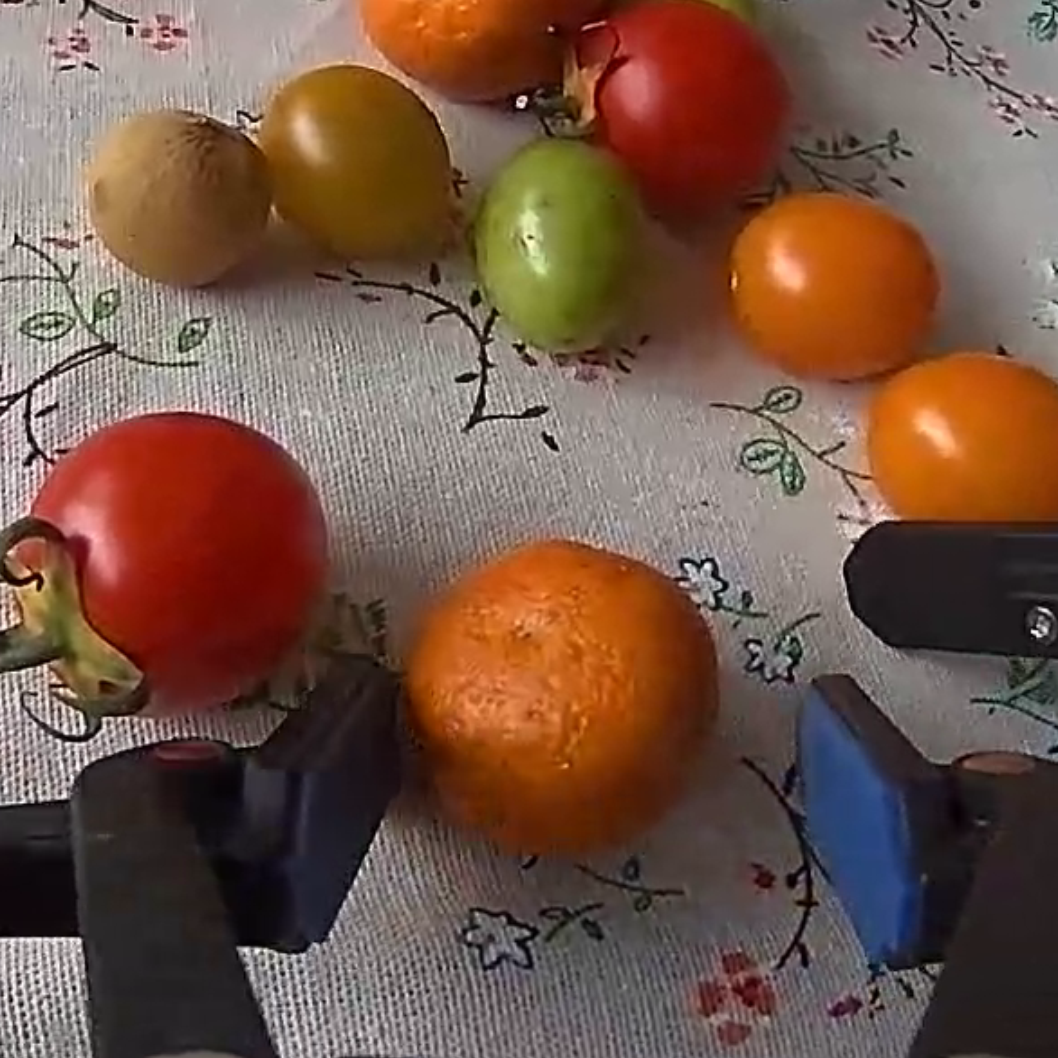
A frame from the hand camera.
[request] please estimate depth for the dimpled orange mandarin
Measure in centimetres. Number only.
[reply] 14.3
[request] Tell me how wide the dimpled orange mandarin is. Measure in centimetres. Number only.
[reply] 3.6
